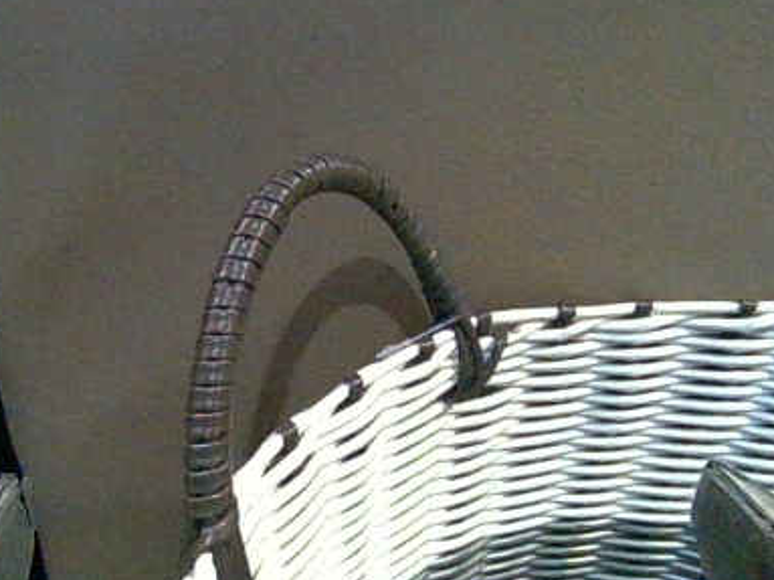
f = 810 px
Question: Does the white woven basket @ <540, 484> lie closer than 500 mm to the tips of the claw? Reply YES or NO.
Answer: YES

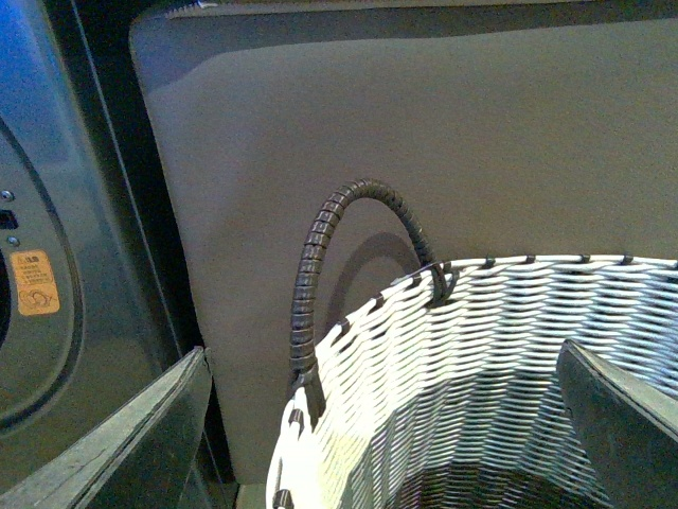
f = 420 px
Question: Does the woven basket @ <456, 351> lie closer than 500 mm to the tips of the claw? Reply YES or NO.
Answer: YES

